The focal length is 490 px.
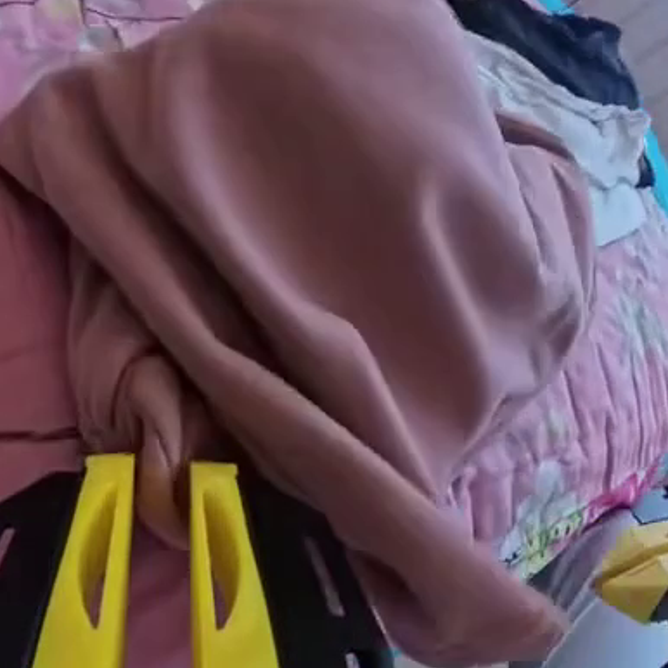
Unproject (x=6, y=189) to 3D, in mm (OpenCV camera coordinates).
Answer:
(-176, -94, 233)

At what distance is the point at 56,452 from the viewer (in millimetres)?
203

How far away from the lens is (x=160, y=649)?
0.185 metres

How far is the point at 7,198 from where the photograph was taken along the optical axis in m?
0.232

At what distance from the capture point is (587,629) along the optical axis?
0.448m

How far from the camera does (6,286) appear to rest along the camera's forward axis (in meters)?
0.215

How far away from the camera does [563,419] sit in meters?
0.448

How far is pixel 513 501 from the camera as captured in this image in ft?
1.236

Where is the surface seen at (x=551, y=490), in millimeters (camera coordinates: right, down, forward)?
(207, 128, 426)

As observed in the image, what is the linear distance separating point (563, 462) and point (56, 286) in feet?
1.454

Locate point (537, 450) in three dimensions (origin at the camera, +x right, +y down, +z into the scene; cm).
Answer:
(18.0, 9.0, 41.0)

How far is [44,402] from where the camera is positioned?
0.207 metres

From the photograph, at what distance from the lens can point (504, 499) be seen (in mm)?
365
